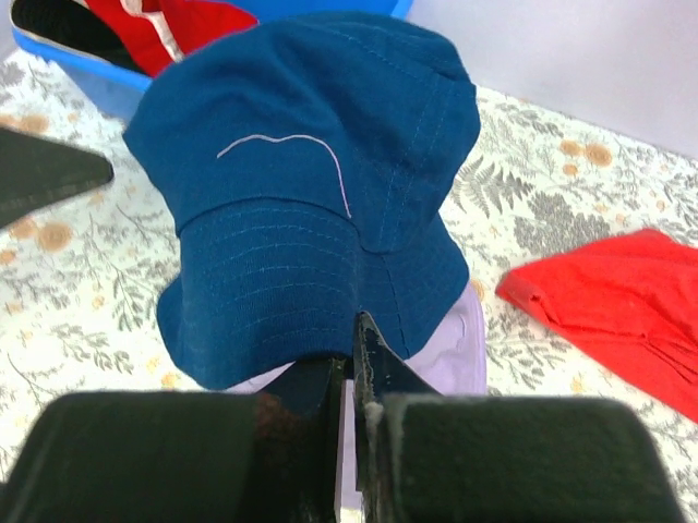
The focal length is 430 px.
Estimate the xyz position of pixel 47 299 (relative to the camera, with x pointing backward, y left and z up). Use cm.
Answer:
(-47.3, 34.3, -3.7)

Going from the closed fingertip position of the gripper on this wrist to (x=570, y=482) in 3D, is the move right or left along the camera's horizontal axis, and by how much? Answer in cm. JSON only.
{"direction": "right", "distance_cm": 1.6}

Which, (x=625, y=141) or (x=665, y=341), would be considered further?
(x=625, y=141)

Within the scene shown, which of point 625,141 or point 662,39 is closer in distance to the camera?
point 662,39

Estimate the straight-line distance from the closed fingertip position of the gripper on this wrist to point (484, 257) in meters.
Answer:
0.413

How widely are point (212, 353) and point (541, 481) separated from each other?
0.109 m

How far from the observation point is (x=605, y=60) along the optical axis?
543mm

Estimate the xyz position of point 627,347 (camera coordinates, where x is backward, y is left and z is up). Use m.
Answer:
(-0.477, -0.310, -0.091)

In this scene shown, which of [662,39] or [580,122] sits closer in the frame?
[662,39]

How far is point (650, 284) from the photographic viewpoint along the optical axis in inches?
18.64

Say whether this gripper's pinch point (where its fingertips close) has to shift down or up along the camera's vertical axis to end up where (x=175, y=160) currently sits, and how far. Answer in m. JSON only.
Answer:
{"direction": "up", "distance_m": 0.057}

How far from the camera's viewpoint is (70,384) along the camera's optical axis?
0.438m

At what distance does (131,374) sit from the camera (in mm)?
446

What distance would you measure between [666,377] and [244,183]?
0.523m

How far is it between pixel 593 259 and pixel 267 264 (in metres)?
0.470

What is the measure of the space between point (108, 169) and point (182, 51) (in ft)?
1.454

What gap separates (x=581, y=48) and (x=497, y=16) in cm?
11.5

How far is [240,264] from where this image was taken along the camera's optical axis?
130 mm

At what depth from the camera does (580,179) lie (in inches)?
23.09

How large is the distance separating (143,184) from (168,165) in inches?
17.23

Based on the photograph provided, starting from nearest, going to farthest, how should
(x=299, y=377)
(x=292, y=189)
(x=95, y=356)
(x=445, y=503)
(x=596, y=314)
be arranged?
(x=445, y=503) → (x=299, y=377) → (x=292, y=189) → (x=95, y=356) → (x=596, y=314)

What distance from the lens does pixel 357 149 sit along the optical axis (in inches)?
6.43

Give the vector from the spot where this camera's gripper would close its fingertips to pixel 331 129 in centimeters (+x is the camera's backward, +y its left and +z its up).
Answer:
(-0.6, 0.7, 6.9)

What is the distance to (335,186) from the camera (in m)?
0.149

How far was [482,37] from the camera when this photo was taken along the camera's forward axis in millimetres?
582

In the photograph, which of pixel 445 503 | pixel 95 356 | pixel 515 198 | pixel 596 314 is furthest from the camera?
pixel 515 198

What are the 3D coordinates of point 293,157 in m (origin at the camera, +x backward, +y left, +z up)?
(-0.147, 0.020, 0.038)
